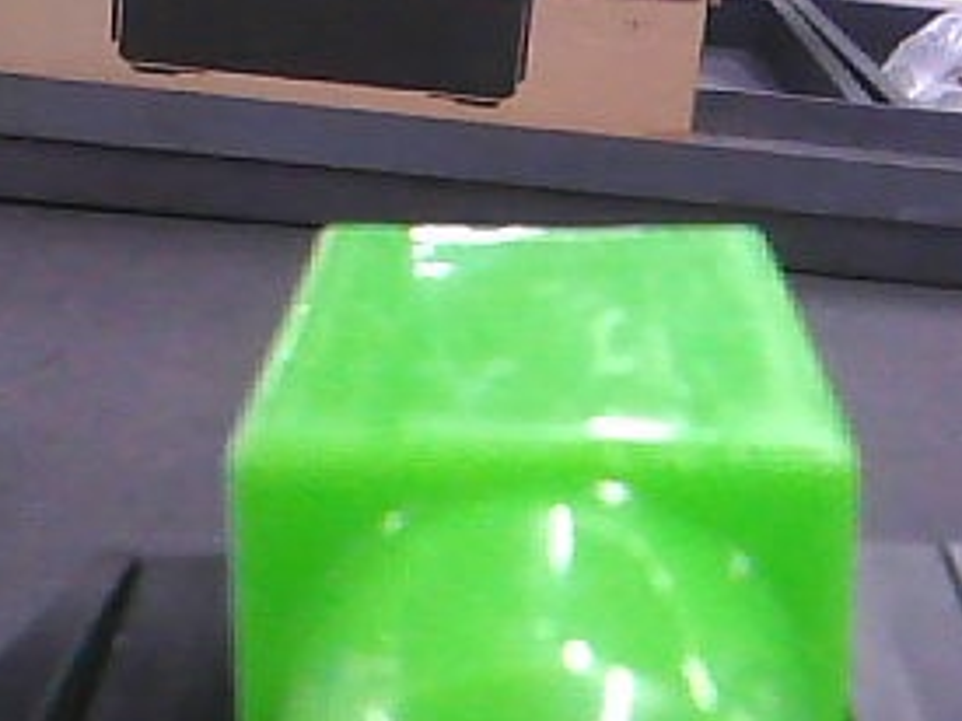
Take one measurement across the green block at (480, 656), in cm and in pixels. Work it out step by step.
Actual size ≈ 3.2 cm
Edges: (232, 656), (851, 656)
Size in pixels = 851 − 232 = 619 px
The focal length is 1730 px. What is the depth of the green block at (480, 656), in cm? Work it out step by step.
Depth = focal length × actual size / size in pixels = 1730 × 3.2 / 619 = 8.9 cm
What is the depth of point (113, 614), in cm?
10.6
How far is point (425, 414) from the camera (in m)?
0.092
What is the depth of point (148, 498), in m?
0.700
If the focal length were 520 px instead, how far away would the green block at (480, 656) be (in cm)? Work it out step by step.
Depth = focal length × actual size / size in pixels = 520 × 3.2 / 619 = 2.7 cm
